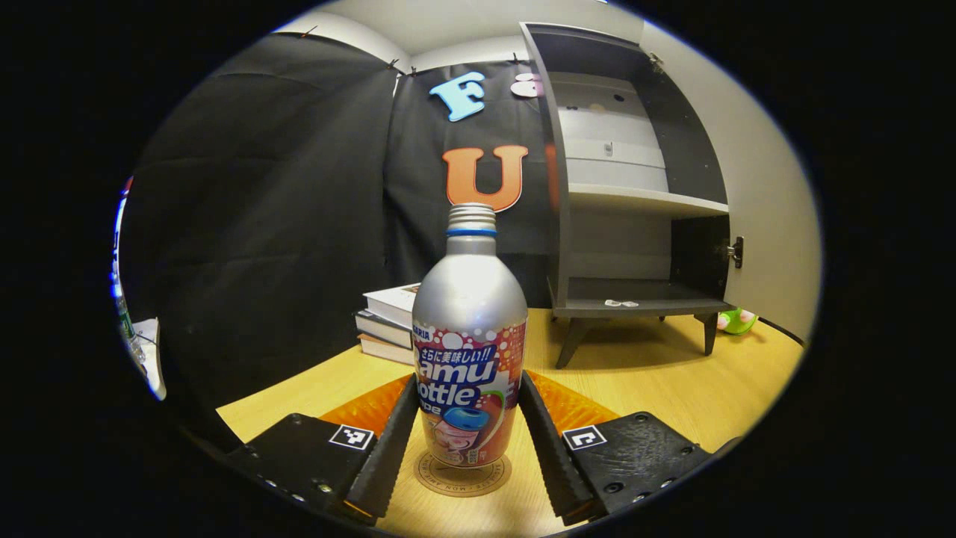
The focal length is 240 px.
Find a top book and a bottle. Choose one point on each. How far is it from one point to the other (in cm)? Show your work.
Top book: at (390, 301), depth: about 40.1 cm
Bottle: at (469, 311), depth: about 9.3 cm
Difference across the image: about 15.6 cm
Depth difference = 40.1 - 9.3 = 30.8 cm
Total distance = sqrt(difference across the image^2 + depth difference^2) = sqrt(15.6^2 + 30.8^2) = 34.5 cm
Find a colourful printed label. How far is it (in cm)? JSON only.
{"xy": [469, 363], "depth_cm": 9.2}
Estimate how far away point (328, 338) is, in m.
0.686
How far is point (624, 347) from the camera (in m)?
0.393
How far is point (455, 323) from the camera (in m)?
0.091
